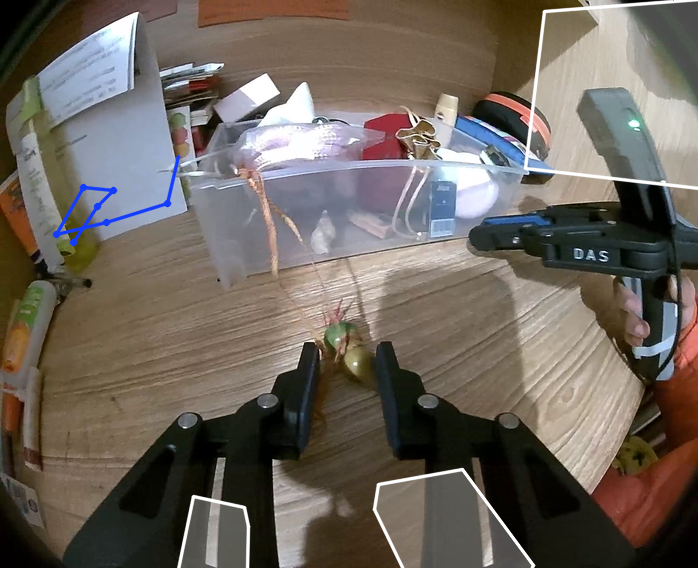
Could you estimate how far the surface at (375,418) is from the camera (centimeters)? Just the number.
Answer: 11.9
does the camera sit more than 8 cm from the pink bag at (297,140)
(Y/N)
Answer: Y
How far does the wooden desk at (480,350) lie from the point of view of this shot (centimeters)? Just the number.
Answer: 14.7
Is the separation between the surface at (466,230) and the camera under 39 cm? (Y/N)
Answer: Y
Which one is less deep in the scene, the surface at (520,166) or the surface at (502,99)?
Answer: surface at (520,166)
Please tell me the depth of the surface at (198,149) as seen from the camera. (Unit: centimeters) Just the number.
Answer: 22.1
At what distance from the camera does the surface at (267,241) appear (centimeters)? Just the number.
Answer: 16.0
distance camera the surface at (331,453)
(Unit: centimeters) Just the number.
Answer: 10.6
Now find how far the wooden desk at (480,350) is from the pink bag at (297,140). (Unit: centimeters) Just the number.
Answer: 16.1
